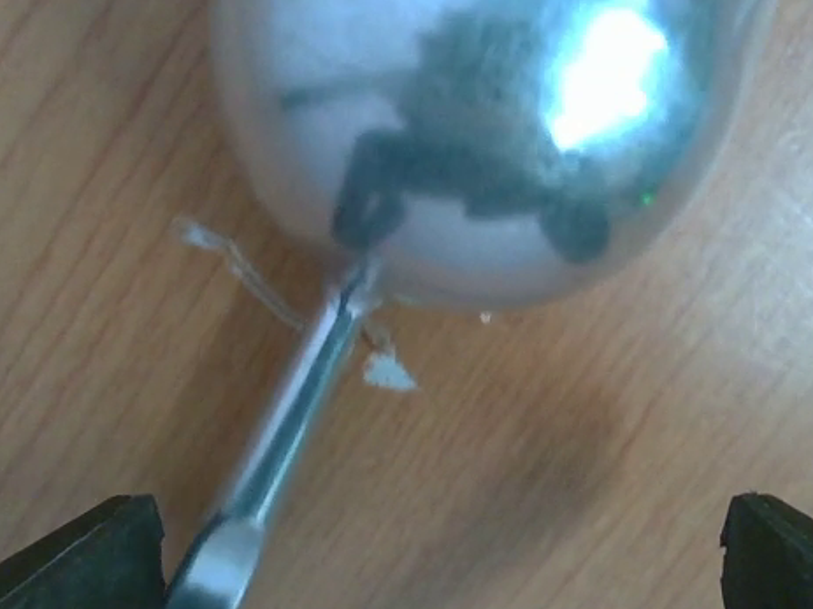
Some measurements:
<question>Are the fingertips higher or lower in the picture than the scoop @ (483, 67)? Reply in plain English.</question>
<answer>The fingertips are lower in the picture.</answer>
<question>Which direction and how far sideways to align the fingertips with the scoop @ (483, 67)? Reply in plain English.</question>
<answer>Approximately 0.3 centimetres right.</answer>
